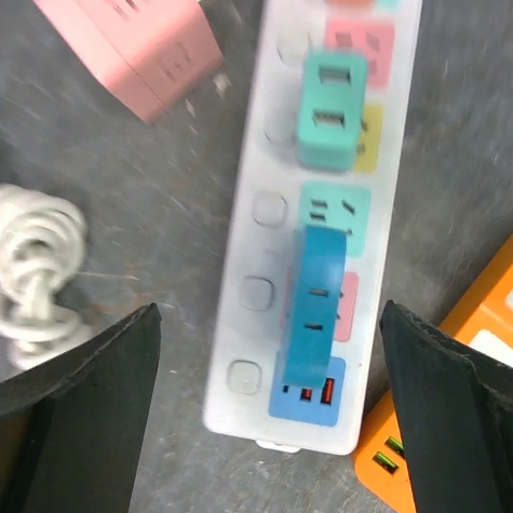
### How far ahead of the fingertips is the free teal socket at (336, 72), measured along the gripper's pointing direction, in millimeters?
98 millimeters in the pointing direction.

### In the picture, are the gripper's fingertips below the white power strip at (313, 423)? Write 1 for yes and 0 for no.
0.

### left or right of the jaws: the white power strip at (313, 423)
My answer: right.

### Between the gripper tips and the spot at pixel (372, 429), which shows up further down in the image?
In the image, the spot at pixel (372, 429) appears further down.

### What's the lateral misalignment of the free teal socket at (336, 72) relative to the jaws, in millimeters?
It comes to 26 millimeters to the right.

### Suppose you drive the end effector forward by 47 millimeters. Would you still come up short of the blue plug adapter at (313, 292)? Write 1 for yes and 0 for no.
0

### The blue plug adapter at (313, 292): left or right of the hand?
Going by the photo, right.

